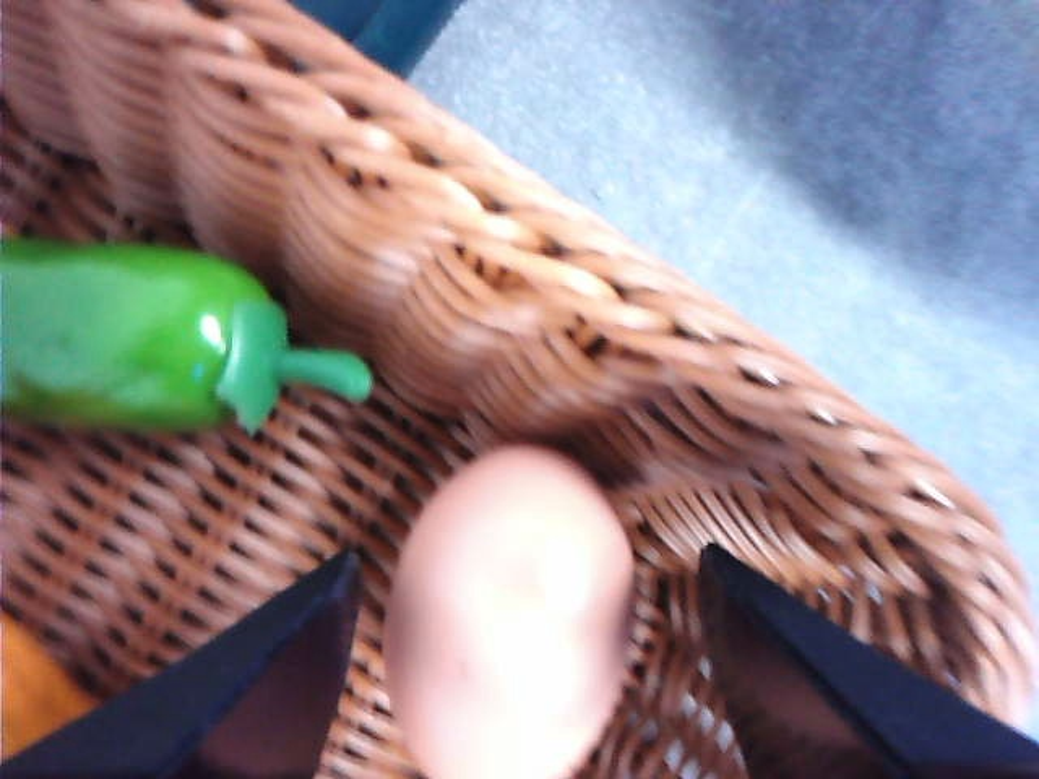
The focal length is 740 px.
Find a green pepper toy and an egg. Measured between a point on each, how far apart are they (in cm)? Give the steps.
Green pepper toy: at (137, 335), depth ≈ 11.3 cm
Egg: at (508, 614), depth ≈ 11.6 cm
Difference in the image plane ≈ 7.1 cm
Depth difference = 11.6 - 11.3 = 0.3 cm
Distance = √(difference in the image plane² + depth difference²) = √(7.1² + 0.3²) = 7.1 cm
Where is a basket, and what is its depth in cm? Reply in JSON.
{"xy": [489, 294], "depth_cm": 11.1}
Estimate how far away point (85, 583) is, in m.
0.147
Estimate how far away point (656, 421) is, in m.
0.119
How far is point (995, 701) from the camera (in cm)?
11.3
